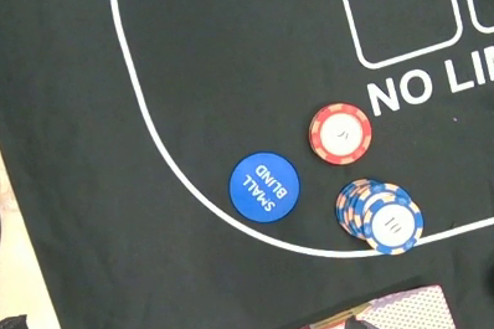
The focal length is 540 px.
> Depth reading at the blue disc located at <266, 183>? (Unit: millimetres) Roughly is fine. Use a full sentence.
The picture puts the blue disc located at <266, 183> at a depth of 374 mm.
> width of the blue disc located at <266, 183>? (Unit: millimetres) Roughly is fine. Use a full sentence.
Measured across, the blue disc located at <266, 183> comes to 48 mm.
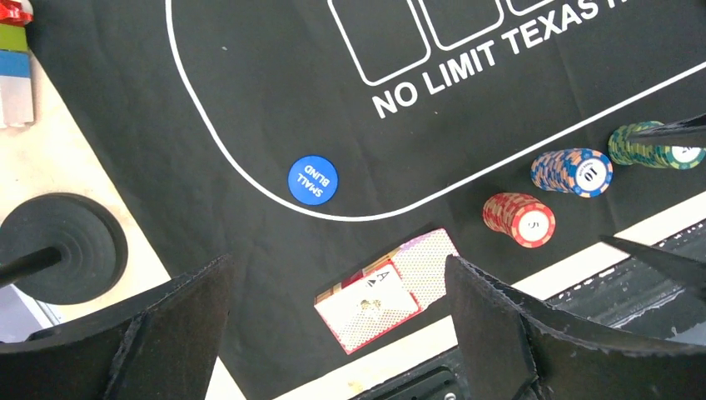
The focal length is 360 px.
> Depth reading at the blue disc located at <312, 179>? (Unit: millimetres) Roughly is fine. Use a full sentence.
The picture puts the blue disc located at <312, 179> at a depth of 353 mm.
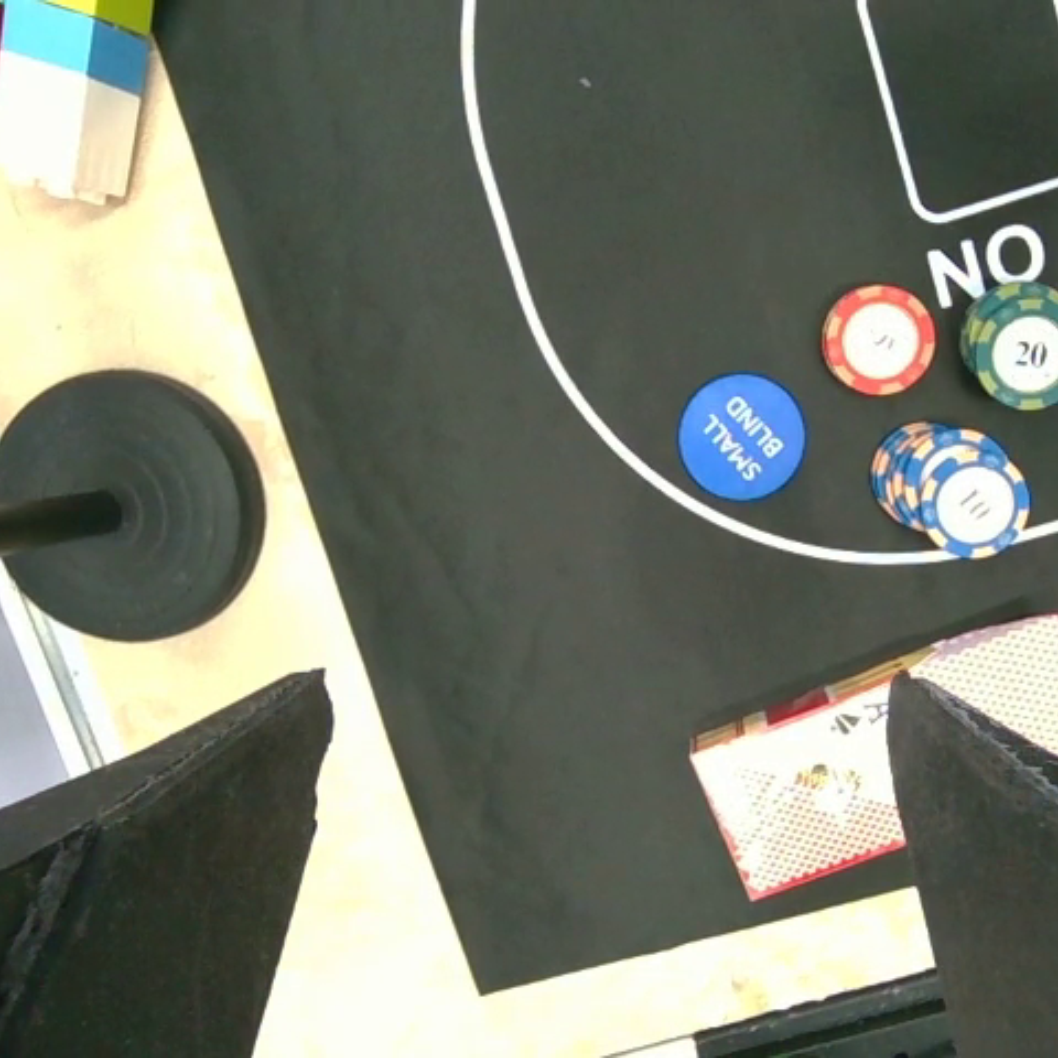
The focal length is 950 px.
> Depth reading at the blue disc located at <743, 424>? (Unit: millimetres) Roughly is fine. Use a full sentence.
The picture puts the blue disc located at <743, 424> at a depth of 367 mm.
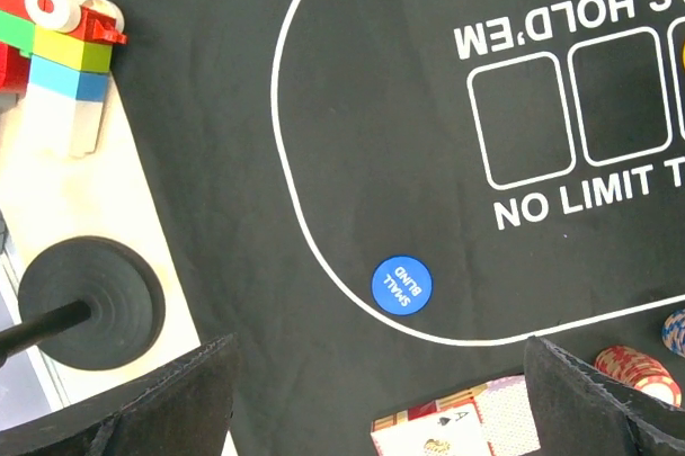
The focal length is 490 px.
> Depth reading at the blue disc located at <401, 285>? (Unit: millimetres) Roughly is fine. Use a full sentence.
The picture puts the blue disc located at <401, 285> at a depth of 394 mm.
